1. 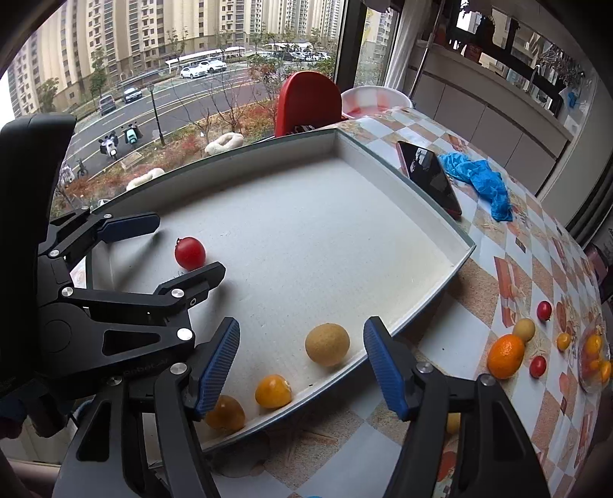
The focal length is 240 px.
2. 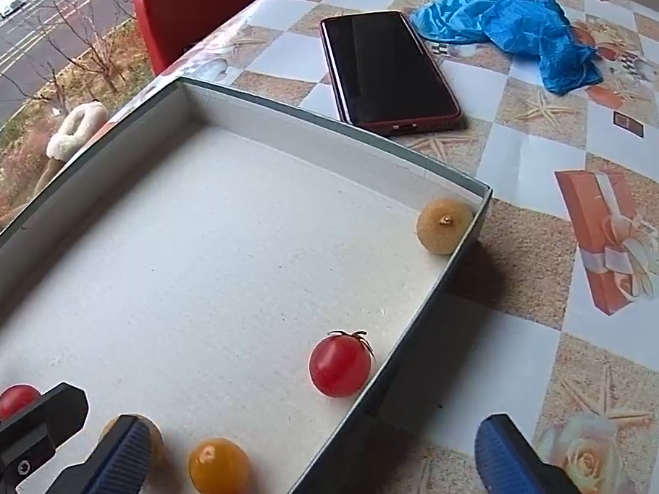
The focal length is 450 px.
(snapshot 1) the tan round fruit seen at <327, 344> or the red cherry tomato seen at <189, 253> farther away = red cherry tomato
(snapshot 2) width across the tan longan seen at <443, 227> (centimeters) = 2.1
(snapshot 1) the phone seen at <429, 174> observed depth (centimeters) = 27.8
